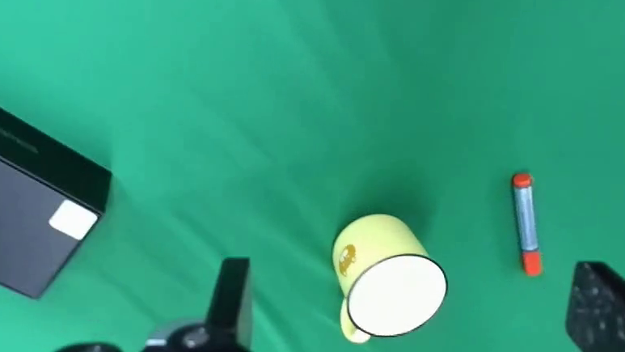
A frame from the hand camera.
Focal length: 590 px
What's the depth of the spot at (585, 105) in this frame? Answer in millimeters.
Close to 595 millimeters.

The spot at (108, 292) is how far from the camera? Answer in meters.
That's 0.580 meters.

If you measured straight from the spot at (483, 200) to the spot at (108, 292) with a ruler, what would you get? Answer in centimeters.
Roughly 39.4 centimeters in a straight line.

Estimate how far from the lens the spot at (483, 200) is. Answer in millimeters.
I'd estimate 622 millimeters.

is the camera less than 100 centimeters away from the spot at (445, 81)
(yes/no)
Yes.

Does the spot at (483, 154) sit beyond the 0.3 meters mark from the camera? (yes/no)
Yes.

